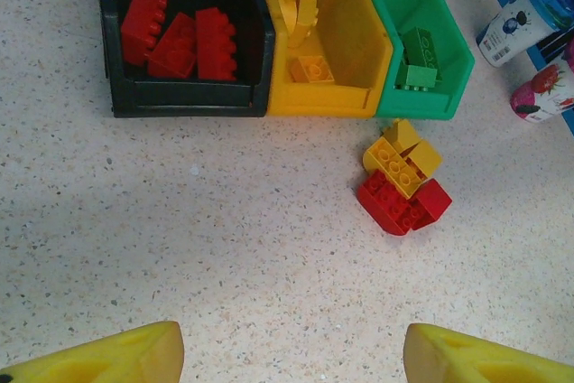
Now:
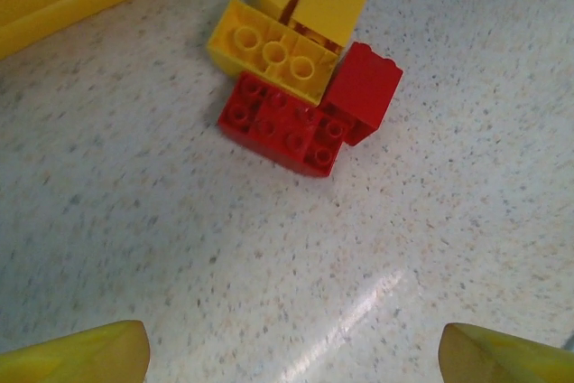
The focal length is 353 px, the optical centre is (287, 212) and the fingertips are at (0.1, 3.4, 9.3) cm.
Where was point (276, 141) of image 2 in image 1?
[386, 205]
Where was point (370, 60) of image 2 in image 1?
[438, 188]
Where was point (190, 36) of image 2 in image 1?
[350, 144]
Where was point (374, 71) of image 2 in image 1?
[439, 194]
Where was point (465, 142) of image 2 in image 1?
[471, 257]
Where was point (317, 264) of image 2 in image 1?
[383, 282]
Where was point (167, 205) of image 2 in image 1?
[318, 214]
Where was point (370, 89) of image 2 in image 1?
[436, 201]
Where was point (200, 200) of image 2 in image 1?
[334, 220]
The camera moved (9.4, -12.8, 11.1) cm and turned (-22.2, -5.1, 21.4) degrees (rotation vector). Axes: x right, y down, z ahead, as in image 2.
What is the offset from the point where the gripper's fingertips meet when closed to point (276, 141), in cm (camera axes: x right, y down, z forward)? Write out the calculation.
Match in image 1: (386, 205)
Lens distortion: small
Corrected for the turn = (386, 205) rotated by (22.2, 5.1, -21.4) degrees = (395, 11)
Shift in y = 11 - 141 = -130 px
Pixels from centre = 11 - 212 = -201 px
Depth = (focal length * move down - pixels from centre * move ahead) / shift = (353 * (-12.8) - (-201) * 11.1) / (-130) = (-4518.4 - (-2231.1)) / (-130) = -2287.3 / (-130) = 17.6 cm
Right of the camera = (x - centre x) * depth / focal length = (276 - 287) * 17.6 / 353 = -0.5 cm
Down from the camera = (y - centre y) * depth / focal length = (141 - 212) * 17.6 / 353 = -3.5 cm
Offset = (right, down, depth) - fingertips = (-0.5, -3.5, 17.6) - (0.1, 3.4, 9.3) = (-0.6, -6.9, 8.3) cm
Between the fingers? no
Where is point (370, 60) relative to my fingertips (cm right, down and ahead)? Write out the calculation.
Match in image 1: (438, 188)
Lens distortion: small
Corrected for the turn = (438, 188) rotated by (22.2, 5.1, -21.4) degrees = (451, -37)
Shift in y = -37 - 60 = -97 px
Pixels from centre = -37 - 212 = -249 px
Depth = (focal length * move down - pixels from centre * move ahead) / shift = (353 * (-12.8) - (-249) * 11.1) / (-97) = (-4518.4 - (-2763.9)) / (-97) = -1754.5 / (-97) = 18.1 cm
Right of the camera = (x - centre x) * depth / focal length = (370 - 287) * 18.1 / 353 = 4.3 cm
Down from the camera = (y - centre y) * depth / focal length = (60 - 212) * 18.1 / 353 = -7.8 cm
Offset = (right, down, depth) - fingertips = (4.3, -7.8, 18.1) - (0.1, 3.4, 9.3) = (4.2, -11.2, 8.8) cm
Between the fingers? no
